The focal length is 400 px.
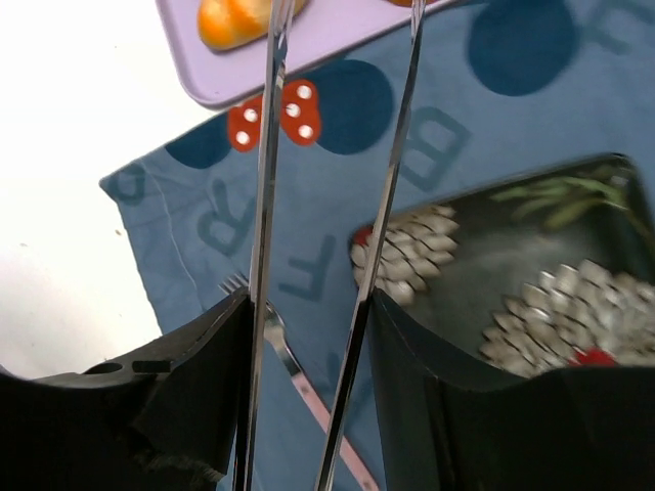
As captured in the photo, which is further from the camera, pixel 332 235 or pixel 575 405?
pixel 332 235

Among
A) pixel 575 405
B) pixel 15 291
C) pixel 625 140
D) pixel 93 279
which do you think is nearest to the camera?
pixel 575 405

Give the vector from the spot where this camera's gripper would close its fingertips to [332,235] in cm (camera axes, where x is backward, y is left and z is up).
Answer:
(-17.1, -1.0, 2.9)

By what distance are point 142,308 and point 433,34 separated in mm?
341

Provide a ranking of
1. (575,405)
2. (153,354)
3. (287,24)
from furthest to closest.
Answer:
1. (287,24)
2. (153,354)
3. (575,405)

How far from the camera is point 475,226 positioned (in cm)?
28.2

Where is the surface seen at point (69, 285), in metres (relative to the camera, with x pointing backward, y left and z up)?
(-0.400, 0.261, -0.035)

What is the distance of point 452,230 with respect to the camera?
0.938ft

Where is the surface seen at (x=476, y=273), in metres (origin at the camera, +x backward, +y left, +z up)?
(-0.289, -0.107, -0.016)

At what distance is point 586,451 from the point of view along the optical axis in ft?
0.100

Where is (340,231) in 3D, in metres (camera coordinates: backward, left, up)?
(-0.319, -0.010, 0.016)

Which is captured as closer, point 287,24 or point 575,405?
point 575,405

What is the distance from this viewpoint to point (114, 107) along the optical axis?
369mm

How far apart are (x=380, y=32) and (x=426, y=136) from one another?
8.5 cm

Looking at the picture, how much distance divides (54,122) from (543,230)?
44.7cm

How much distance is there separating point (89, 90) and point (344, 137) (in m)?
0.255

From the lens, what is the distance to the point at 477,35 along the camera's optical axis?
280 mm

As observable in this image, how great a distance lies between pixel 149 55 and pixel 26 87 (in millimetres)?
148

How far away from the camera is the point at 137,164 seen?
35.9cm

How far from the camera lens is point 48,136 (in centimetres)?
39.2

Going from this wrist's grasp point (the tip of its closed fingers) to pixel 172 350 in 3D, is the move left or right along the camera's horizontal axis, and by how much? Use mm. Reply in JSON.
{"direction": "left", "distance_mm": 27}

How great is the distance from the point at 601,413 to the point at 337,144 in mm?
300

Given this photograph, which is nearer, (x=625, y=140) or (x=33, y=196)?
(x=625, y=140)

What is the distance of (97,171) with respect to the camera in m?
0.380

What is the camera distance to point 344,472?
1.087 feet

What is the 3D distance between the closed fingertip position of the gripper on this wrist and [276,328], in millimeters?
198

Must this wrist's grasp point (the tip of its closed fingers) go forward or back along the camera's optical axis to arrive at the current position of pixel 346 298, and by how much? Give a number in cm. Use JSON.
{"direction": "forward", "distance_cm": 17.0}
